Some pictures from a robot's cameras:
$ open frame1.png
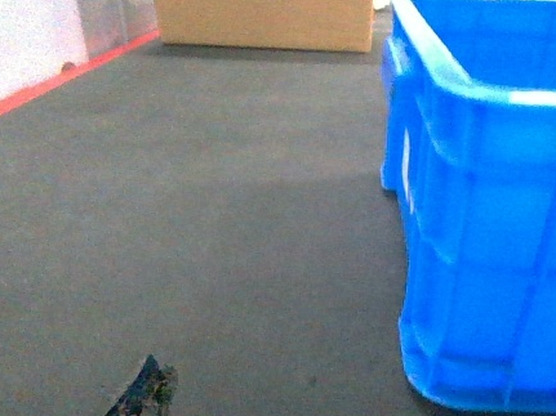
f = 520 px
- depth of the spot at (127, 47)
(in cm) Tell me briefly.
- Somewhere near 122.2 cm.
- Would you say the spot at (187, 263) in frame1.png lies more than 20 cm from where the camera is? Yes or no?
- yes
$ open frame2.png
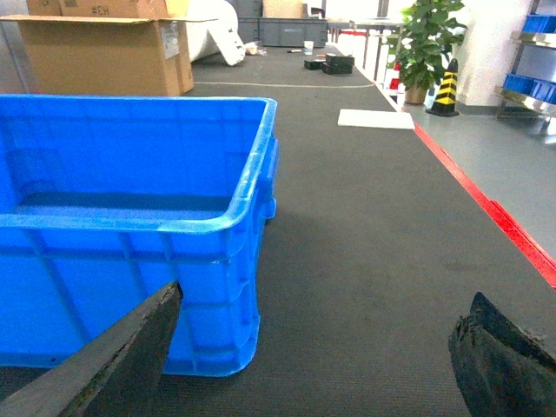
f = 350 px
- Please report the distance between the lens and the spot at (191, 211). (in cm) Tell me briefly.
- 53.6 cm.
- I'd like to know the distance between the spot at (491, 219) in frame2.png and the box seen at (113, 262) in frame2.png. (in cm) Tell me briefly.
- Approximately 56.0 cm.
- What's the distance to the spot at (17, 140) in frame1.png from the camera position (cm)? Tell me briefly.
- Around 65.5 cm.
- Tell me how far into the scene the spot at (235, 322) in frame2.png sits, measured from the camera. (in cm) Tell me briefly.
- Roughly 29.0 cm.
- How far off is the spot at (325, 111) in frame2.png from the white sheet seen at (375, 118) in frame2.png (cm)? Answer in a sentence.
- I get 16.7 cm.
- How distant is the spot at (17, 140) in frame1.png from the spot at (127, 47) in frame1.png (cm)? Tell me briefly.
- Approximately 62.9 cm.
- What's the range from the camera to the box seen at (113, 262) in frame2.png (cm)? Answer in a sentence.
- The depth is 23.9 cm.
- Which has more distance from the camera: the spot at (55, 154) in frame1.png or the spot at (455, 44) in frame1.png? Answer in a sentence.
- The spot at (55, 154) in frame1.png is the more distant one.
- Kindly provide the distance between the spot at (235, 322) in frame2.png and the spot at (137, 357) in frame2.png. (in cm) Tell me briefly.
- About 21.9 cm apart.
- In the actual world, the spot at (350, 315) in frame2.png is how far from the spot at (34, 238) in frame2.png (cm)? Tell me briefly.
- Around 29.7 cm.
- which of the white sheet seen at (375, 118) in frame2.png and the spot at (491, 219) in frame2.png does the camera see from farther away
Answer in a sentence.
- The white sheet seen at (375, 118) in frame2.png is farther.
